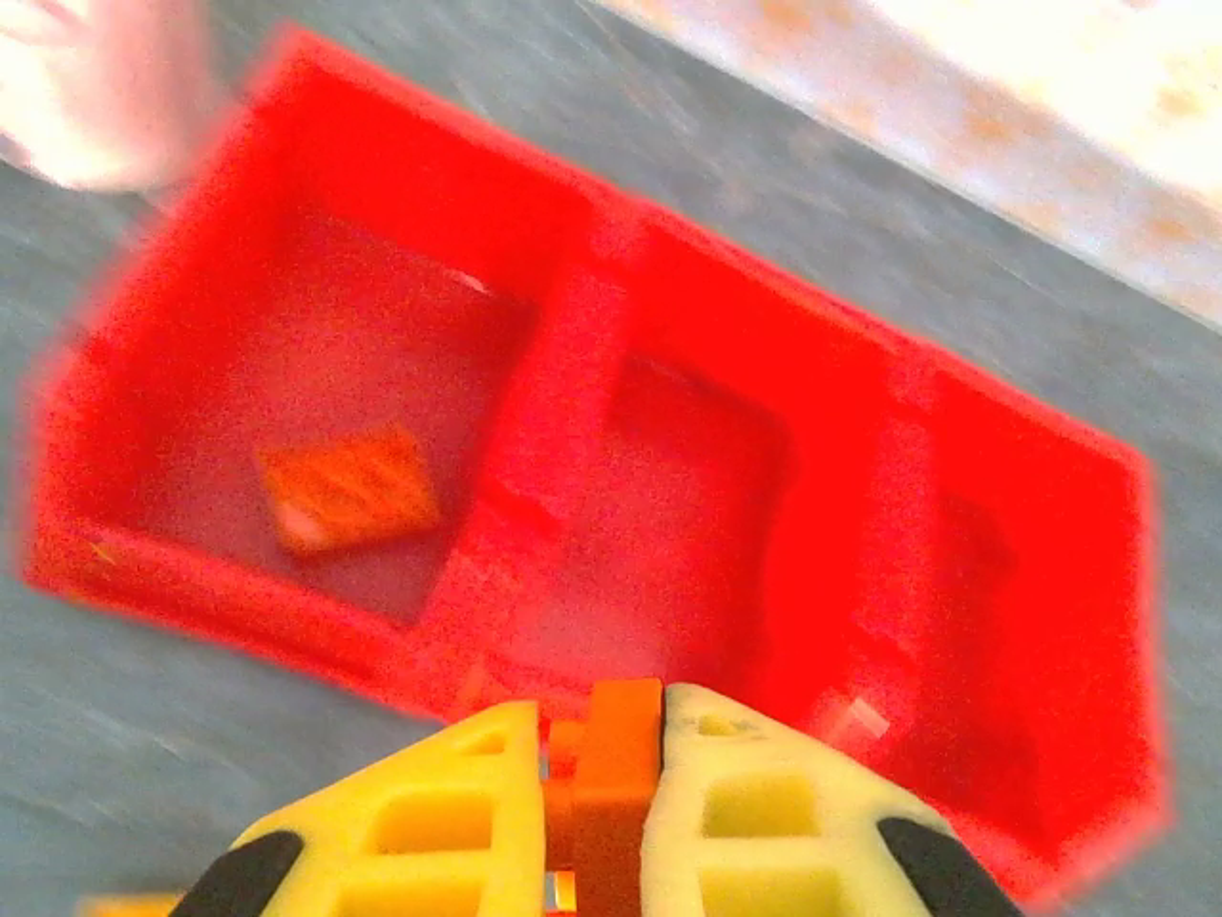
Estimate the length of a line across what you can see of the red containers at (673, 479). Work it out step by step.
Real size ≈ 36.1 cm
Edge pixels: (111, 289), (1153, 641)
Size in pixels = sqrt((1153 - 111)^2 + (641 - 289)^2) = 1100 px
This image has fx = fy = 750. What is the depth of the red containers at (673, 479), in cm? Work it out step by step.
Depth = focal length * real size / size in pixels = 750 * 36.1 / 1100 = 24.6 cm
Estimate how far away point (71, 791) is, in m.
0.219
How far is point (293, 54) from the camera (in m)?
0.233
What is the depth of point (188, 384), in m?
0.240
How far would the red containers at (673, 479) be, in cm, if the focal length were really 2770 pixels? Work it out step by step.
Depth = focal length * real size / size in pixels = 2770 * 36.1 / 1100 = 90.9 cm
